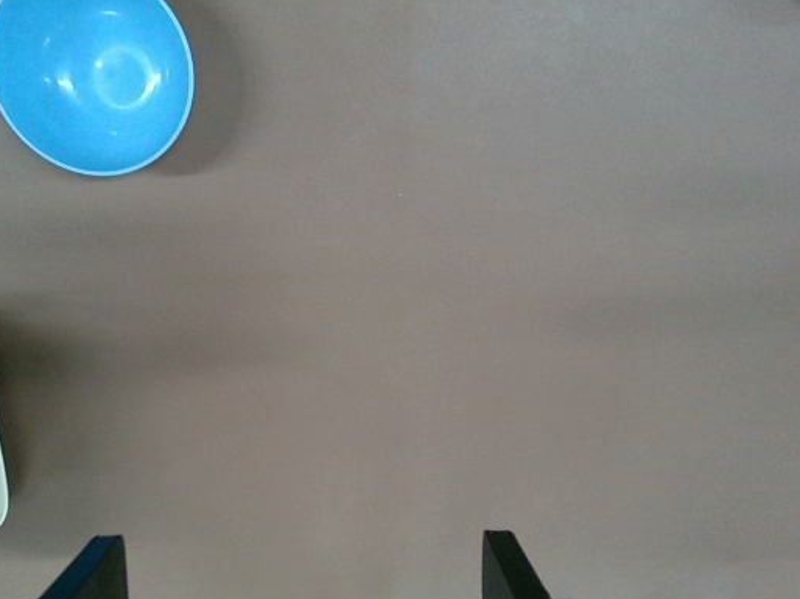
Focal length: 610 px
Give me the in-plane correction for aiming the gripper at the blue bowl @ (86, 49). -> left: 17.8 cm and up: 23.1 cm
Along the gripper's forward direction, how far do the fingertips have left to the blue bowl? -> roughly 28.9 cm
